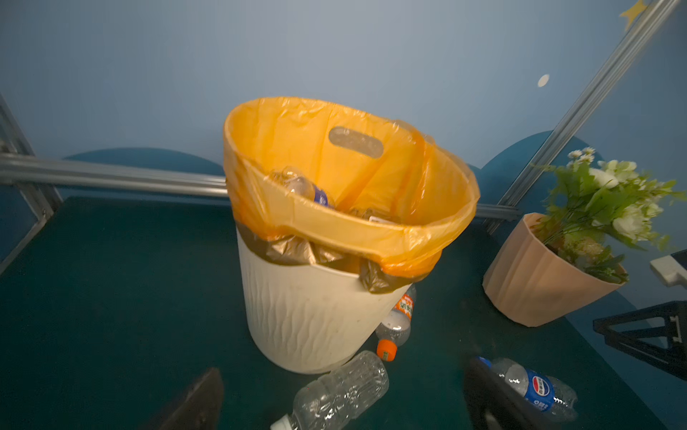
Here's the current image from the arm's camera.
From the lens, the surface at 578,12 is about 47.3 centimeters away.
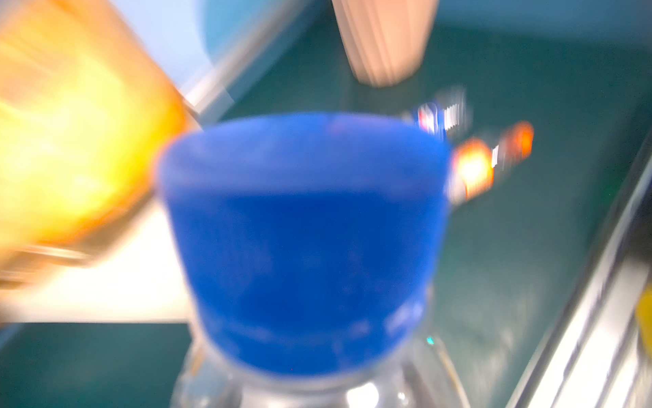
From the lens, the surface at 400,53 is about 43.1 centimeters away.
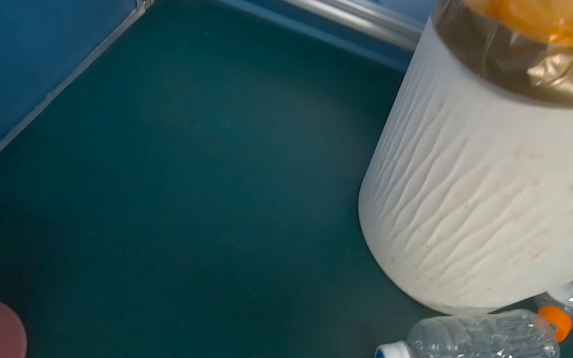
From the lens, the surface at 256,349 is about 27.8 centimeters away.
